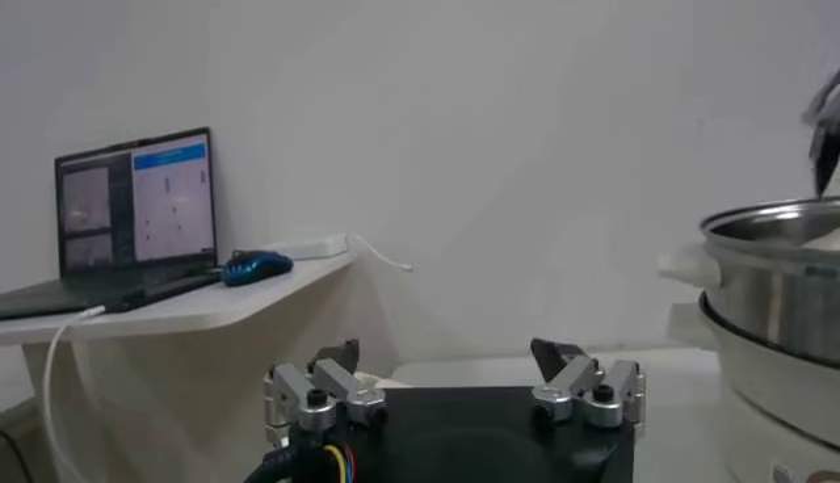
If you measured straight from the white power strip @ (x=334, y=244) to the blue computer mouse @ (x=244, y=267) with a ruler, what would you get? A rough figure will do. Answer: Approximately 157 millimeters
